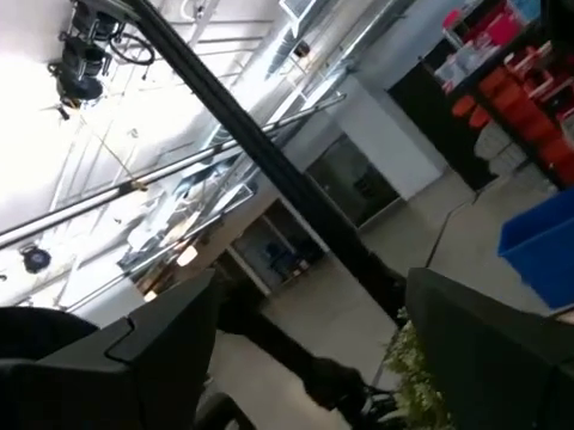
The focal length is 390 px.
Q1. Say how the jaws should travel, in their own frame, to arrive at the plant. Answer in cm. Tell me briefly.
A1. 15.4 cm to the right, 29.1 cm down and 22.9 cm forward.

